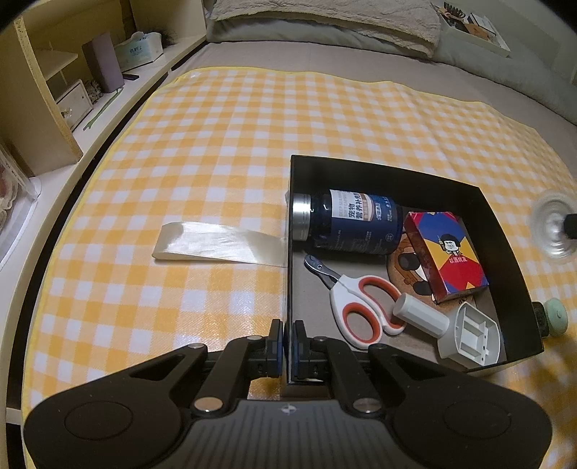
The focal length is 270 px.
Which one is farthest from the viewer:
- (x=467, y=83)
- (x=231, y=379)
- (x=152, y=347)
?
(x=467, y=83)

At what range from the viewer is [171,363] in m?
0.081

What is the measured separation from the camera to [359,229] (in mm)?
208

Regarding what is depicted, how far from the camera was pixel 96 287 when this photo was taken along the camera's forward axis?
206 millimetres

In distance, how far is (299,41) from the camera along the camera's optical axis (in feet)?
2.068

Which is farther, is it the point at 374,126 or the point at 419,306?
the point at 374,126

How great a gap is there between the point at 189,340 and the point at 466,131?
0.577 meters

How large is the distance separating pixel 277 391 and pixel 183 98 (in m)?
0.475

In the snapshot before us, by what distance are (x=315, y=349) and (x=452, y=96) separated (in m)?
0.717

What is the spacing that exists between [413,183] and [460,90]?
2.029 feet

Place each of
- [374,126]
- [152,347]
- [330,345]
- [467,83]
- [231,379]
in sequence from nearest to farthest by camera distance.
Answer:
1. [231,379]
2. [330,345]
3. [152,347]
4. [374,126]
5. [467,83]

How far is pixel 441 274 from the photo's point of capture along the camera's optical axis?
0.681 ft

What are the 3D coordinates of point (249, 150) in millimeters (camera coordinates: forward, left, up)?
(317, 50, 143)

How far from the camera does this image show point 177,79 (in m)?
0.431

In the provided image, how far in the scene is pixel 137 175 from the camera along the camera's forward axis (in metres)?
0.283

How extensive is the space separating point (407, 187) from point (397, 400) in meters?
0.221

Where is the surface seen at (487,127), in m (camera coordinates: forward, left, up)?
(0.411, -0.435, 0.297)

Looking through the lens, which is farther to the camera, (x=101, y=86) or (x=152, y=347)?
(x=101, y=86)

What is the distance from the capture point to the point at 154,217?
25.1cm

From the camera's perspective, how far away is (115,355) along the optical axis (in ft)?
0.579

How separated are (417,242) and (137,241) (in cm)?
27.1

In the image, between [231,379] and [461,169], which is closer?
[231,379]

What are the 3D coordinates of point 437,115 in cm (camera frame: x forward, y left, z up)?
(42.3, -30.2, 30.0)
